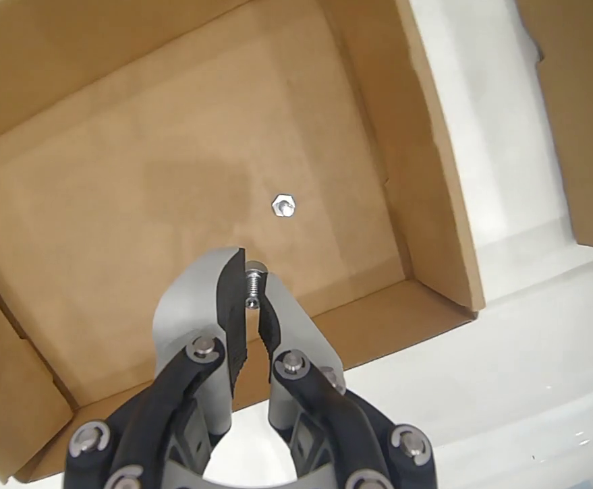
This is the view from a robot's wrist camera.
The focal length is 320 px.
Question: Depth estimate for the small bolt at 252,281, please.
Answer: Roughly 12.7 centimetres from the viewpoint.

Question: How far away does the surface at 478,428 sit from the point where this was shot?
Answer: Estimated at 28.8 centimetres.

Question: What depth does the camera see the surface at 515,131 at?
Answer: Roughly 23.8 centimetres.

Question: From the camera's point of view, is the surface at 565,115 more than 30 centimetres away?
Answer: no

